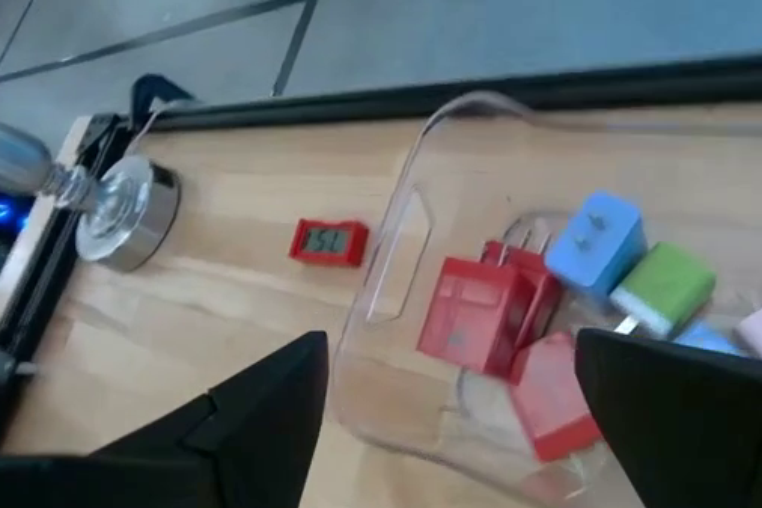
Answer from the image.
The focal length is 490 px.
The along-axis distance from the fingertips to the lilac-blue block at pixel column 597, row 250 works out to thirteen centimetres.
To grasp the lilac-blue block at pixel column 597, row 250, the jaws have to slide right.
